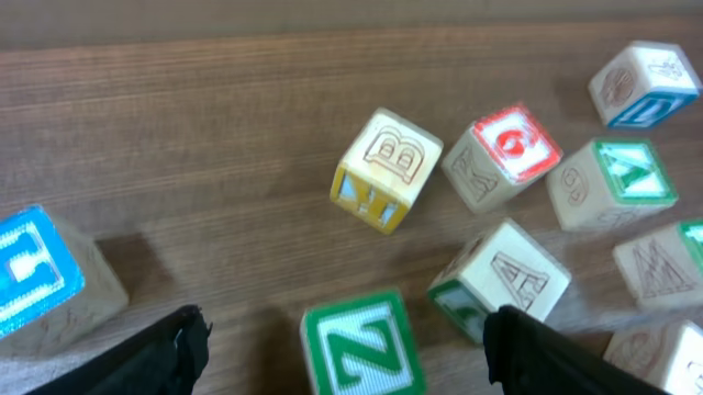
(1) Depth-wise, the surface at (562, 142) or the surface at (33, 226): which comes first? Answer in a sentence.
Solution: When the surface at (562, 142) and the surface at (33, 226) are compared by distance to the camera, the closer is the surface at (33, 226).
(2) What is the Euclidean distance between the surface at (382, 236) and the surface at (265, 264)? Answer in a sentence.
Solution: The distance of the surface at (382, 236) from the surface at (265, 264) is about 4.9 cm.
(3) the depth at the surface at (338, 294)? Answer in a sentence.
Solution: From where the picture was taken, the surface at (338, 294) is about 13.8 cm away.
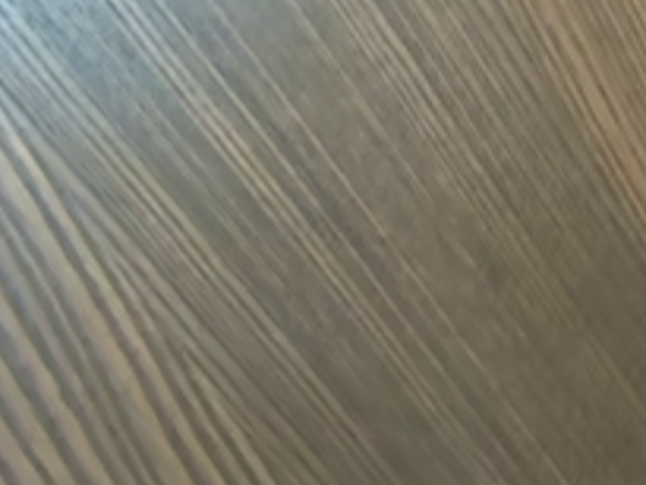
(4) What is the Euclidean distance between the surface at (190, 152) and the surface at (174, 470)? Answer in a sentence.
Solution: The distance of the surface at (190, 152) from the surface at (174, 470) is about 7.9 cm.
(5) the depth at the surface at (190, 152)? Answer in a sentence.
Solution: From where the picture was taken, the surface at (190, 152) is about 25.9 cm away.
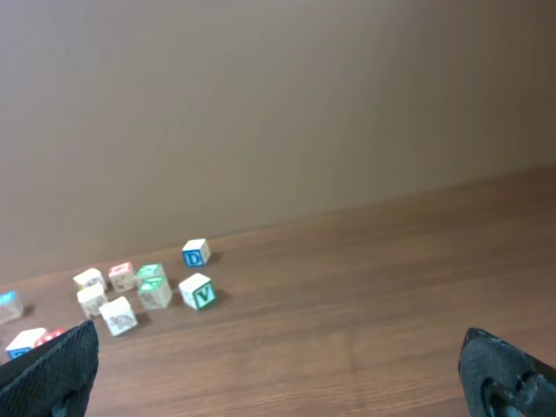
(6) What is the Euclidean distance between the surface at (122, 160) and the surface at (42, 287)? Answer in a sentence.
Solution: The distance of the surface at (122, 160) from the surface at (42, 287) is about 24.3 cm.
(7) the depth at the surface at (251, 302)? Answer in a sentence.
Solution: From where the picture was taken, the surface at (251, 302) is about 44.3 cm away.
